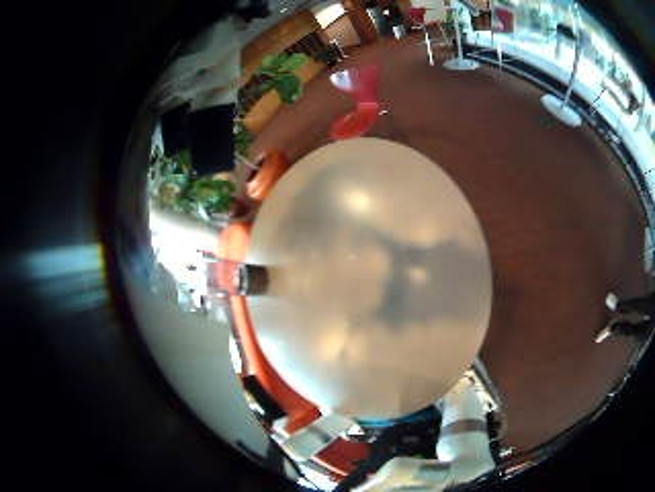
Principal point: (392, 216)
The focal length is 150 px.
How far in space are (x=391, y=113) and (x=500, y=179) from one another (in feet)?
4.208

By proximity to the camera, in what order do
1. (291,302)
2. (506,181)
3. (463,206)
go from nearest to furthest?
(463,206) < (291,302) < (506,181)

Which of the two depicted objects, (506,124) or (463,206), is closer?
(463,206)

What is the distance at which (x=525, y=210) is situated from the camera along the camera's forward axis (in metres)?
0.835

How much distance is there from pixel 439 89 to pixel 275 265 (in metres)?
2.228

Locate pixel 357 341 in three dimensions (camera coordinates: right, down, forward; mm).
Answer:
(-82, 280, 280)

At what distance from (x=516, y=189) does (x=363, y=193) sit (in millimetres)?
1076

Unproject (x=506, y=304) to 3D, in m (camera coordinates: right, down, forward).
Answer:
(0.681, 0.528, 0.706)

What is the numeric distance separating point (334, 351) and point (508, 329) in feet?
3.182

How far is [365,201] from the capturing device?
385mm

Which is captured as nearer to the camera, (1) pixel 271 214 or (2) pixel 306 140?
(1) pixel 271 214

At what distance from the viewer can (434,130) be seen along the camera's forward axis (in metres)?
1.245

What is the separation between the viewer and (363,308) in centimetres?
30.2

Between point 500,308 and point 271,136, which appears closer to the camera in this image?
point 500,308

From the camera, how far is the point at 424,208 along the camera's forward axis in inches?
12.97

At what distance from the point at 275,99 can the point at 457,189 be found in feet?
22.926

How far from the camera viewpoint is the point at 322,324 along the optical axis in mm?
315

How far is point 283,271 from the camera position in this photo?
40.6cm

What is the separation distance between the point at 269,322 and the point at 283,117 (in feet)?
16.021

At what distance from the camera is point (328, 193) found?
439mm

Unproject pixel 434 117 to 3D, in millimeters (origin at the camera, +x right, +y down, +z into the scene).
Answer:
(401, -955, 1299)

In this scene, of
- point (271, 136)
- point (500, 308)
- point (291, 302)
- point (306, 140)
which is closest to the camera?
point (291, 302)

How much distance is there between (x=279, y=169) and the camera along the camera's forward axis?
144.0 cm
